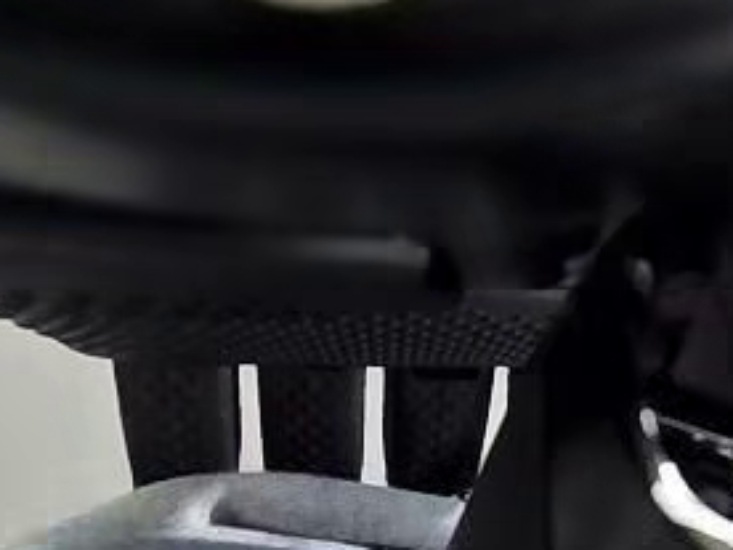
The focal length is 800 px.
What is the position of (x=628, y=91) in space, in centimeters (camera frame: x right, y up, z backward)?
(1.7, 1.2, -5.6)

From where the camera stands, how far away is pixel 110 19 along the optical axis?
54 millimetres

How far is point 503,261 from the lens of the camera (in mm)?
70

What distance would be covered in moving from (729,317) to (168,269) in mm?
47

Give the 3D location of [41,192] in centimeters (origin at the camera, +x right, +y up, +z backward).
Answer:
(-2.4, 0.6, -6.5)

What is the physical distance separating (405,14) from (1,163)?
0.031m

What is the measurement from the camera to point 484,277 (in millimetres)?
72

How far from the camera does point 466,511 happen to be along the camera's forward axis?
7.8 centimetres

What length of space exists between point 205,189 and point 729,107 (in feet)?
0.123

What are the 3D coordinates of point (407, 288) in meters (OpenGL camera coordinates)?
(0.004, -0.001, -0.073)

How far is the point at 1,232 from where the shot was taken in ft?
0.224

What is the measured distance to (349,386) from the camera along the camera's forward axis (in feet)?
0.346

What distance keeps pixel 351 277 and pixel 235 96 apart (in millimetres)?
19

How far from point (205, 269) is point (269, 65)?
2.1 cm

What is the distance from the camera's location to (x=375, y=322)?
0.078m

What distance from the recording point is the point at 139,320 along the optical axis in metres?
0.080

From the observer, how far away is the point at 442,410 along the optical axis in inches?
3.94
